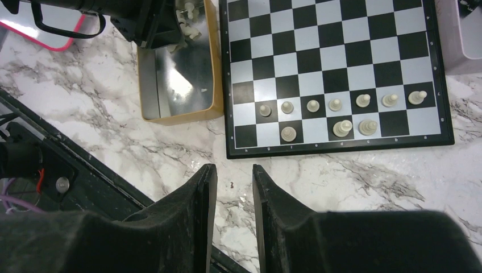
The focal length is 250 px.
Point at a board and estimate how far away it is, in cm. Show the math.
Position in the image: (321, 50)
Edges: (222, 79), (443, 67)
Span in the image = sqrt((443 - 222)^2 + (79 - 67)^2) = 221 px
Physical span ≈ 28.0 cm
Distance from the camera = focal length * physical span / span in the image = 250 * 28.0 / 221 = 31.7 cm
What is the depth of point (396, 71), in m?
0.31
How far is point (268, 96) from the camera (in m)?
0.35
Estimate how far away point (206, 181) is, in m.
0.11
